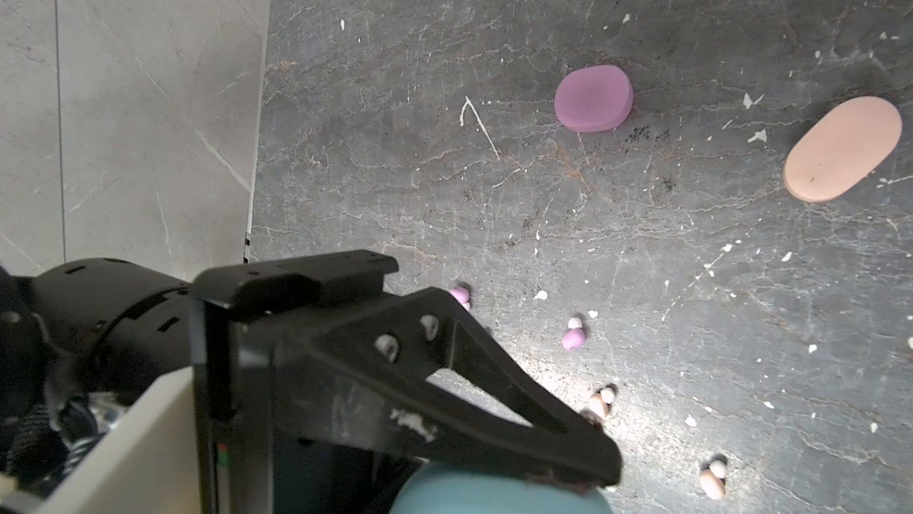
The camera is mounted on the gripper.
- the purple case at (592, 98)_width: 6.2 centimeters.
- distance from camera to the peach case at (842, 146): 23.8 centimeters.
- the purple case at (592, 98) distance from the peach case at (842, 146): 16.3 centimeters.
